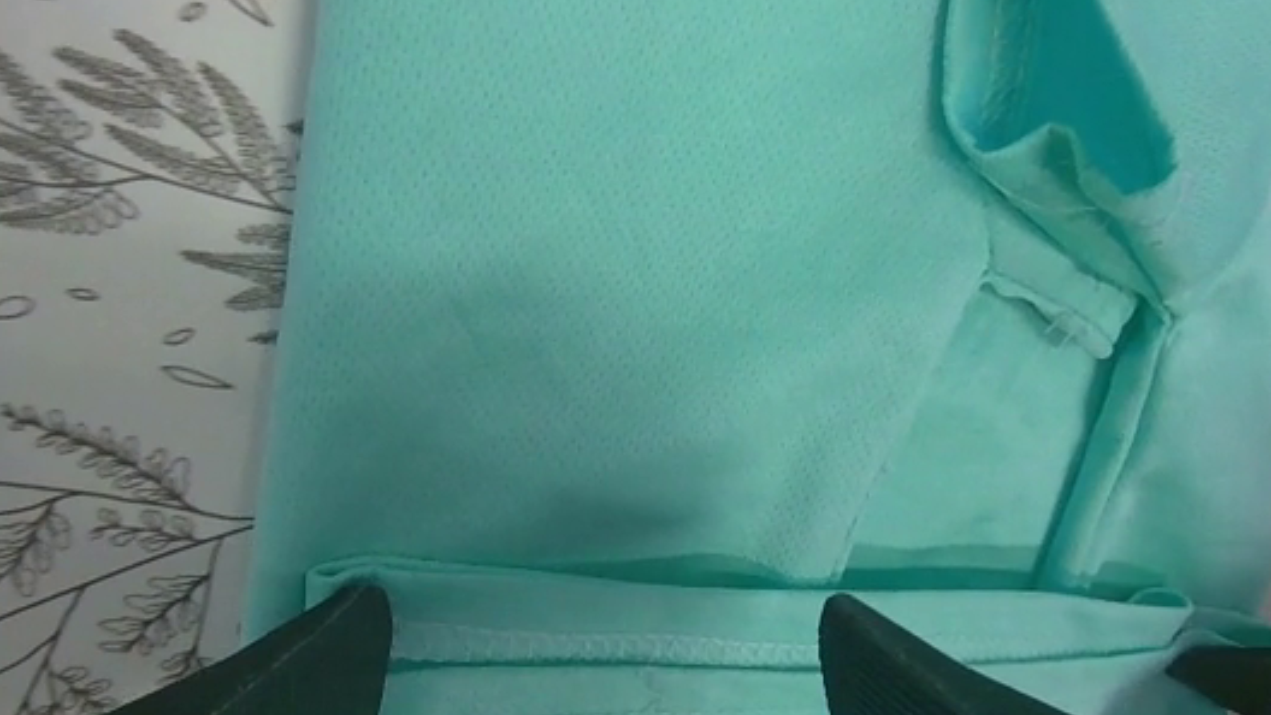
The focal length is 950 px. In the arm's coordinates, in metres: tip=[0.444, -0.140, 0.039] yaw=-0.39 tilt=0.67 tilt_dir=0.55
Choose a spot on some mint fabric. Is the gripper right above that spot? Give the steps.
Mint fabric: pixel (759, 263)
Going straight down, the gripper lands at: (567, 584)
Error right in the picture ≈ 0.035 m
Error up in the picture ≈ 0.051 m
Picture right, in the arm's axes = (cos(yaw), sin(yaw)) = (cos(-0.39), sin(-0.39)) = (0.925, -0.380)
Picture up, in the arm's axes = (-sin(yaw), cos(yaw)) = (0.380, 0.925)
Move = error right * picture right + error up * picture up = 0.035 * (0.925, -0.380) + 0.051 * (0.380, 0.925) = (0.052, 0.034) m
New position = tip + move = (0.444, -0.140) + (0.052, 0.034) = (0.496, -0.106) m
Length of the move = sqrt(0.052^2 + 0.034^2) = 0.062 m
Lined up (within 0.02 m)? 0.062 >= 0.02, so no
